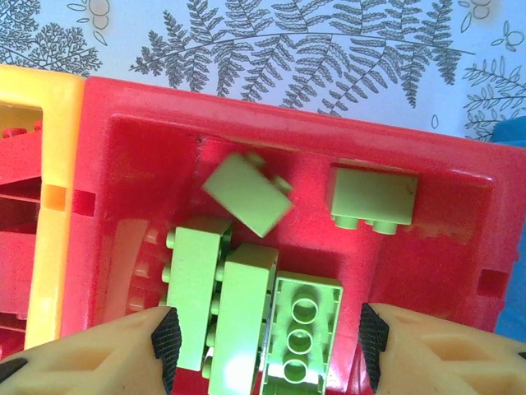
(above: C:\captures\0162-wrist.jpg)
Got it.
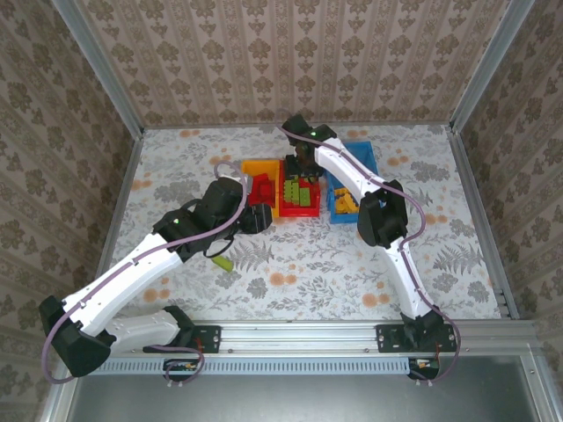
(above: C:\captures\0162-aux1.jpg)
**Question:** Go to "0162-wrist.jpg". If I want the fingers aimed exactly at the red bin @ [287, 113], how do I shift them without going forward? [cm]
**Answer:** right by 0.4 centimeters, then up by 5.6 centimeters

